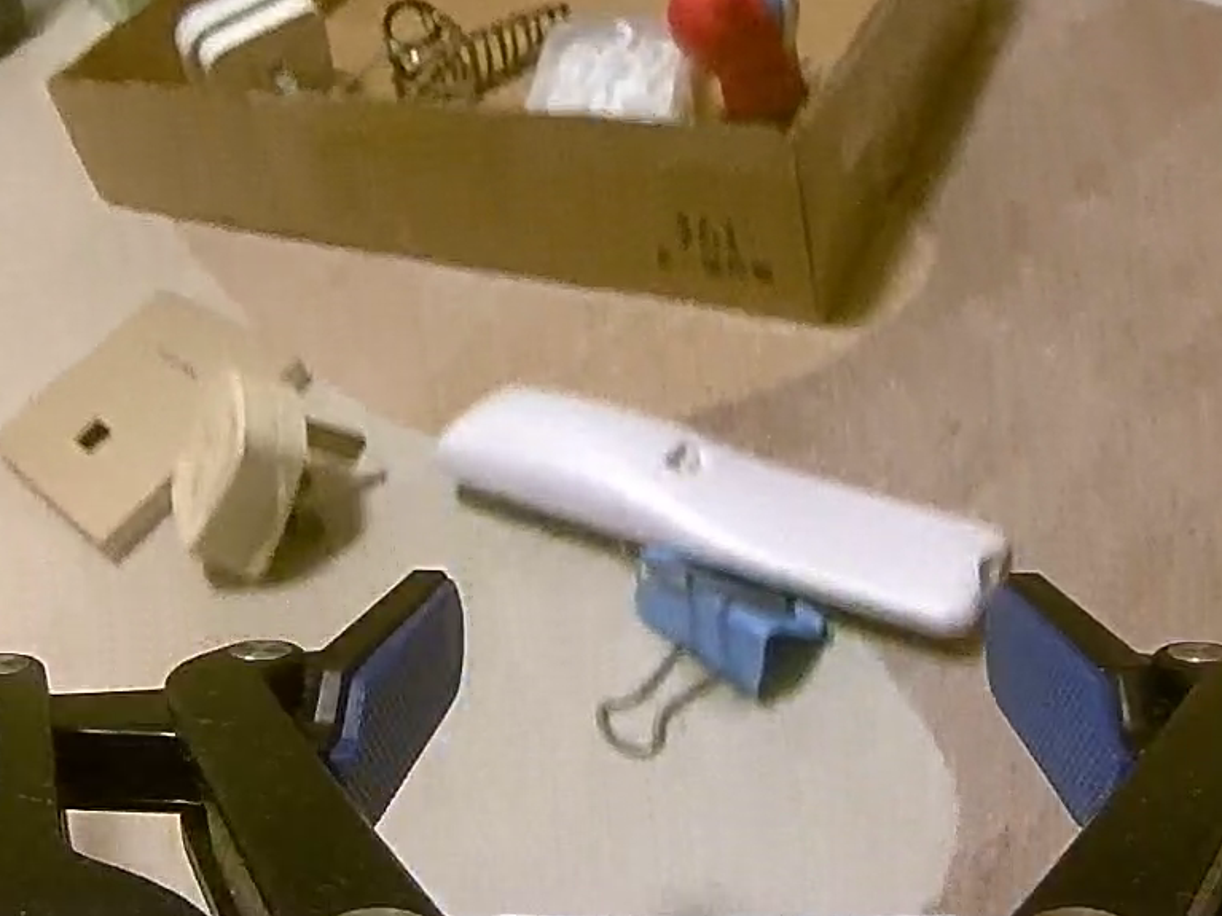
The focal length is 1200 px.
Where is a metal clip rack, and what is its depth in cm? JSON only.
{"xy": [467, 45], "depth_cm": 46.9}
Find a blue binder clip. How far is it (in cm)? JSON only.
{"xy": [722, 634], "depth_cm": 24.9}
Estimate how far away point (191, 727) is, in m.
0.079
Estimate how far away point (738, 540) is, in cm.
27.2
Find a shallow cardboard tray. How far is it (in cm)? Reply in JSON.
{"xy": [475, 180], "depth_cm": 35.6}
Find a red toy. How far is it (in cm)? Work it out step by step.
Pixel: (741, 45)
Endpoints: (675, 43), (795, 26)
Apparent span = √((795 − 675)² + (43 − 26)²) = 121 px
Physical span ≈ 4.1 cm
Depth = focal length × physical span ÷ apparent span = 1200 × 4.1 ÷ 121 = 40.7 cm
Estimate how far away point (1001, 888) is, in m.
0.209
